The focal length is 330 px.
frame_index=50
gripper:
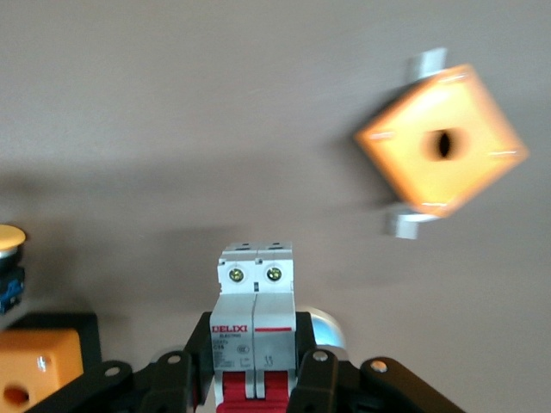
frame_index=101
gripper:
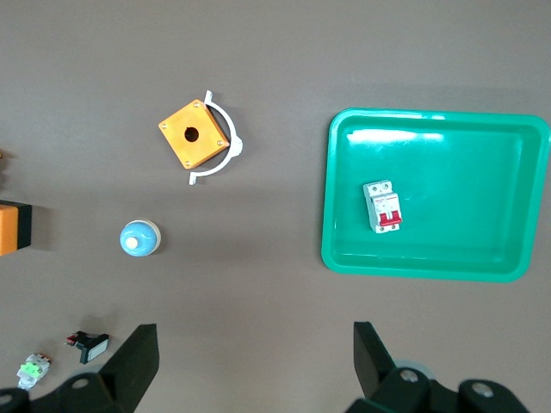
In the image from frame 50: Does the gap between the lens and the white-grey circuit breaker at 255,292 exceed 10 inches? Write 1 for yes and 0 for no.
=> 0
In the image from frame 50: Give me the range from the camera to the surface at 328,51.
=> Around 10.7 inches.
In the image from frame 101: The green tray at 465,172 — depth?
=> Looks like 21.1 inches.
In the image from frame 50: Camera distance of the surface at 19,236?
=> Looks like 11.5 inches.
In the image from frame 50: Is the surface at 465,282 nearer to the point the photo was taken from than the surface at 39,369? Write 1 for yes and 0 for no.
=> 0
